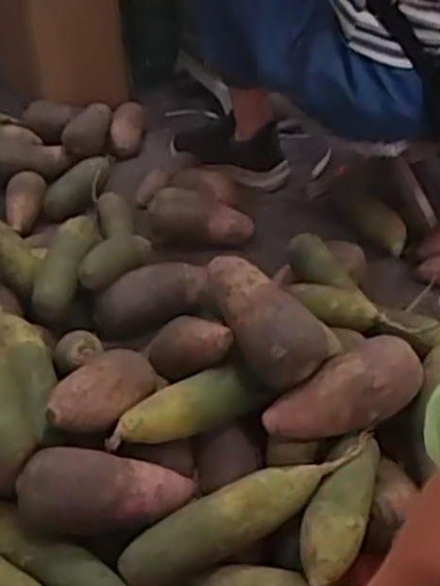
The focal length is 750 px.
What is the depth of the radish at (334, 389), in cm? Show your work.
Endpoints: (270, 435), (414, 350)
Real span ≈ 16.5 cm
Span in pixels = √((414 − 270)² + (435 − 350)²) = 167 px
Distance = focal length × real span ÷ span in pixels = 750 × 16.5 ÷ 167 = 74.1 cm
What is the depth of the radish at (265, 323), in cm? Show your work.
Endpoints: (207, 266), (313, 372)
Real span ≈ 15.4 cm
Span in pixels = √((313 − 207)² + (372 − 266)²) = 150 px
Distance = focal length × real span ÷ span in pixels = 750 × 15.4 ÷ 150 = 77.0 cm
